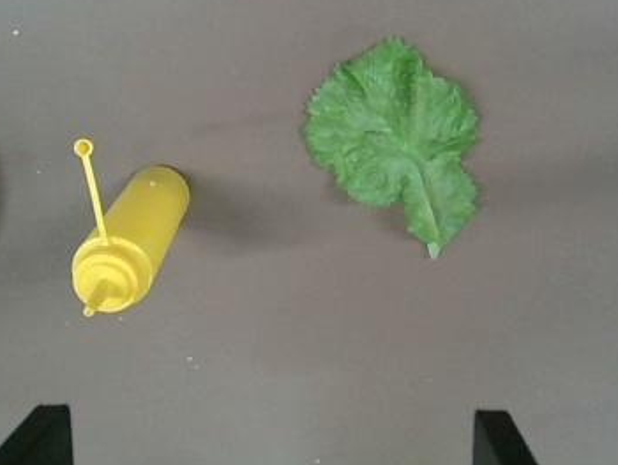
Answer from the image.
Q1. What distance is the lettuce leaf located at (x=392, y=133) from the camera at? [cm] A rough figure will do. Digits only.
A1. 50

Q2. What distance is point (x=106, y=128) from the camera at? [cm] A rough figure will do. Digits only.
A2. 52

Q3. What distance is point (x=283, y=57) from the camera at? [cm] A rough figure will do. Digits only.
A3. 49

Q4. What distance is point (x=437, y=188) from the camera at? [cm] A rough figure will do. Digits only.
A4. 51

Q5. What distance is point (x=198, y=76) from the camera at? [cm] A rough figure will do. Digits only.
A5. 50

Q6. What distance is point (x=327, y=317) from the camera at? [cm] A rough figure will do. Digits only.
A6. 58

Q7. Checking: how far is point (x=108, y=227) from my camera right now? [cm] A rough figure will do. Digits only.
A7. 41

